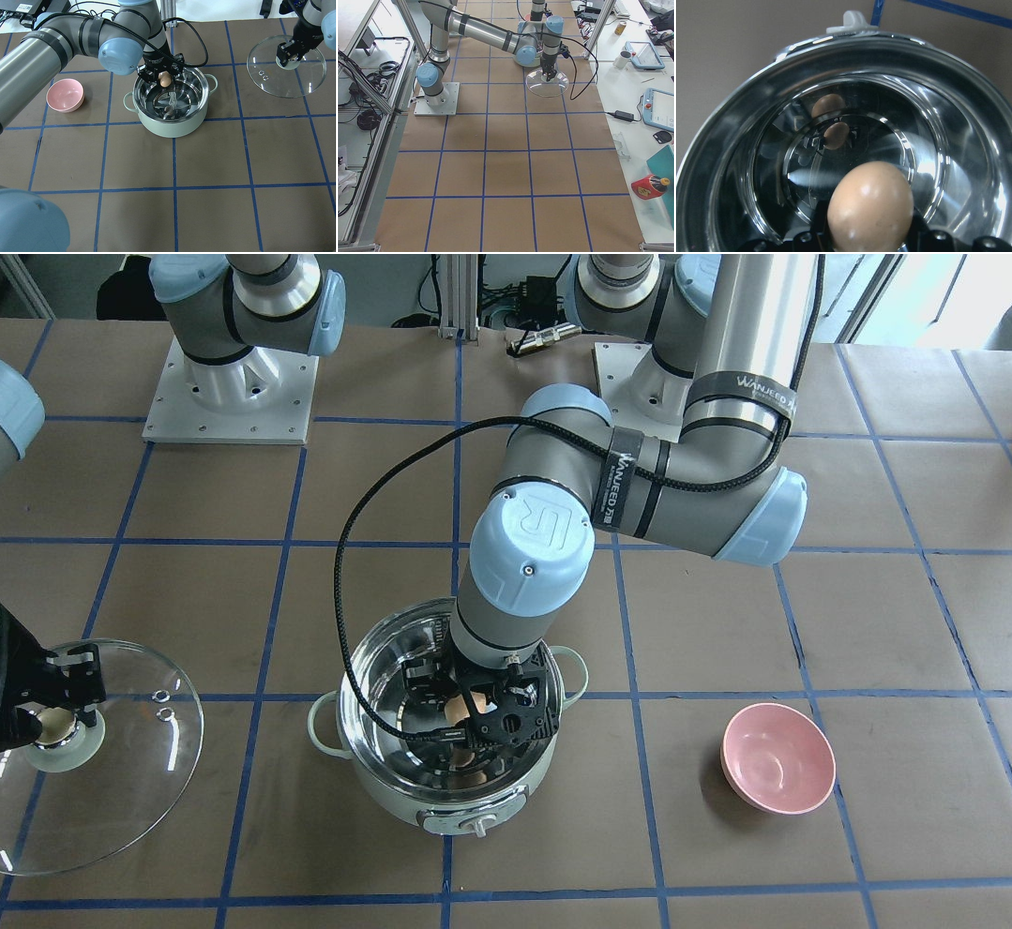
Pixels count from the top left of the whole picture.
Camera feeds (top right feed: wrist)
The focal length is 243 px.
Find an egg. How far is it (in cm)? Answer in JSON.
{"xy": [871, 210], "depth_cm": 11.9}
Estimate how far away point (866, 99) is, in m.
0.228
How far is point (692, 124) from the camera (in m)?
0.264
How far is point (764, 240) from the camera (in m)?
0.107
